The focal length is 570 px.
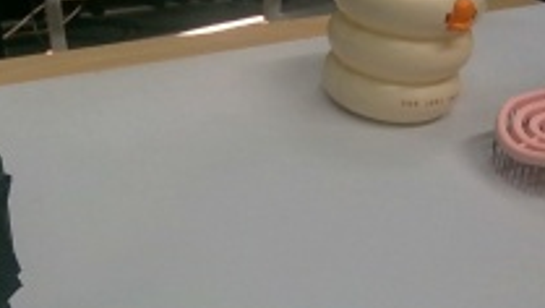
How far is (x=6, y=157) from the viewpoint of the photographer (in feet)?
1.113

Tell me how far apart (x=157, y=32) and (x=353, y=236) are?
6.254 ft

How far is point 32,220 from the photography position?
29.3 centimetres

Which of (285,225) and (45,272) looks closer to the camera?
(45,272)

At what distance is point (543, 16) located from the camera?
64.3cm

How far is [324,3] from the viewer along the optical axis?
8.364ft

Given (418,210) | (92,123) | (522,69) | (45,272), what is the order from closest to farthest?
(45,272)
(418,210)
(92,123)
(522,69)

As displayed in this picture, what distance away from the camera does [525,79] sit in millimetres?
498

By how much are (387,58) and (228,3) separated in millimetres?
2082

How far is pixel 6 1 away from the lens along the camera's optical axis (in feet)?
5.832

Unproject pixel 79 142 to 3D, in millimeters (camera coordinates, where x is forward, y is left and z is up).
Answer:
(361, 126, 8)

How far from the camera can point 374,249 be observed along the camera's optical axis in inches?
11.79

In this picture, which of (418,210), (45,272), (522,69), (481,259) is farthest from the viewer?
(522,69)

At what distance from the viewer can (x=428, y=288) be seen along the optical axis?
0.915 feet

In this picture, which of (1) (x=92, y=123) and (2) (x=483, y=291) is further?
(1) (x=92, y=123)

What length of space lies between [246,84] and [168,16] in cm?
189.9

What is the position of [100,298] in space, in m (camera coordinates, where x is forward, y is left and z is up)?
(0.254, 0.079, -0.066)

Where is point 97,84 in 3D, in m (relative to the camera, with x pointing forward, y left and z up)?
(0.428, 0.135, 0.053)

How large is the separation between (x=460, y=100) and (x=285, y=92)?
13.8 cm

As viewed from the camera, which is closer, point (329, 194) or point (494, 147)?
point (329, 194)

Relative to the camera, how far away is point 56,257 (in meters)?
0.273

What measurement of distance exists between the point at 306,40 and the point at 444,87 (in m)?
0.172

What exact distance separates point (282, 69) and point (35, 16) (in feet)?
5.419
